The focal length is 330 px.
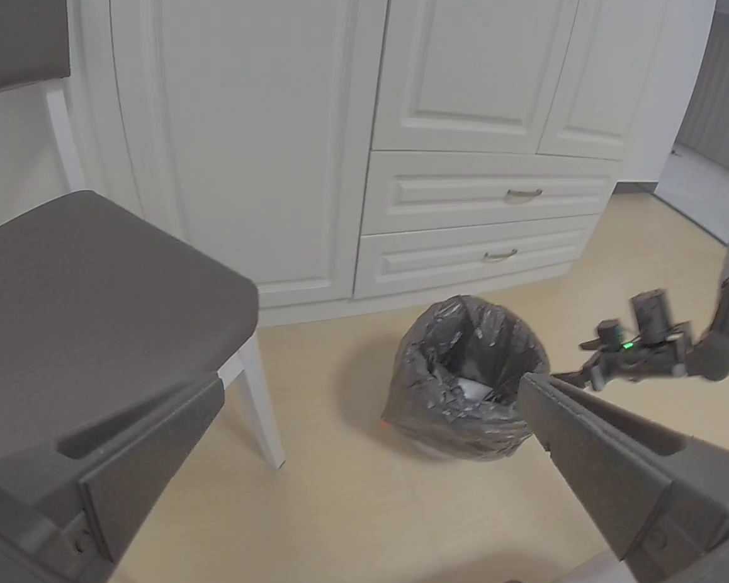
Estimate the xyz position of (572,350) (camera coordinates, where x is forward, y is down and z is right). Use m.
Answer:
(0.818, 0.186, 0.568)

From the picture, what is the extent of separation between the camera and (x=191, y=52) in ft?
1.108

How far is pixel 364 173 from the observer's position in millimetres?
555

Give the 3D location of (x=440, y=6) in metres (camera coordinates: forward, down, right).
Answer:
(0.371, -0.431, 0.119)

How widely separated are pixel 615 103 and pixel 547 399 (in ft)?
2.978

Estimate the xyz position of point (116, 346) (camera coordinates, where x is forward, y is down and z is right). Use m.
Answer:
(0.214, 0.050, -0.186)

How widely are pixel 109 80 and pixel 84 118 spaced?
0.075m

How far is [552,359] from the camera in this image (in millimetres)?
798

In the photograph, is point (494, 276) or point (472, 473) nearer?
point (472, 473)

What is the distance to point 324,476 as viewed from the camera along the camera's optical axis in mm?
570

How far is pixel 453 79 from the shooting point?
0.466 meters

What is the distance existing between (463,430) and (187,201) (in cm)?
55.4

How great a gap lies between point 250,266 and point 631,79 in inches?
39.96

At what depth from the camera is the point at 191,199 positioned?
0.498 meters

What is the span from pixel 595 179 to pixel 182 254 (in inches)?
38.59

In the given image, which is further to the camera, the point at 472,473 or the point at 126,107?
the point at 472,473

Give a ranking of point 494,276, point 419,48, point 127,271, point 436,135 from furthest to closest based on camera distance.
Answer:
point 494,276 → point 436,135 → point 419,48 → point 127,271

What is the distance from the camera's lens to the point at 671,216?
64.34 inches

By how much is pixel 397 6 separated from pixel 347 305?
0.635 metres

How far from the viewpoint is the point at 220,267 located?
0.978ft

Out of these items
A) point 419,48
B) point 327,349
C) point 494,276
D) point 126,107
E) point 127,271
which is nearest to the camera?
point 127,271

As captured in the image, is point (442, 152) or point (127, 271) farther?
point (442, 152)

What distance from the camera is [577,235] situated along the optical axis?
90.2 centimetres
